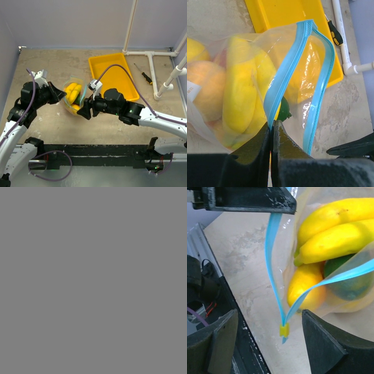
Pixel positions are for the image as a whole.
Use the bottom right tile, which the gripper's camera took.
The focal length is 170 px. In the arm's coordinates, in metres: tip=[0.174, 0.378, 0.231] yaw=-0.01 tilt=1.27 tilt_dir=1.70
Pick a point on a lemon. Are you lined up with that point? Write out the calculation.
Lemon: pixel (304, 284)
Going straight down, the gripper lands at: (314, 337)
Error right in the picture ≈ 0.016 m, ignoring height (the point only appears left of the landing spot because of the viewpoint)
Error up in the picture ≈ 0.054 m
Picture right, in the arm's axes = (cos(yaw), sin(yaw)) = (cos(-0.01), sin(-0.01)) = (1.000, -0.010)
Picture up, in the arm's axes = (-sin(yaw), cos(yaw)) = (0.010, 1.000)
Move = error right * picture right + error up * picture up = 0.016 * (1.000, -0.010) + 0.054 * (0.010, 1.000) = (0.017, 0.054) m
New position = tip + move = (0.174, 0.378) + (0.017, 0.054) = (0.191, 0.432) m
Length of the move = sqrt(0.017^2 + 0.054^2) = 0.057 m
Lined up (within 0.02 m)? 0.057 >= 0.02, so no
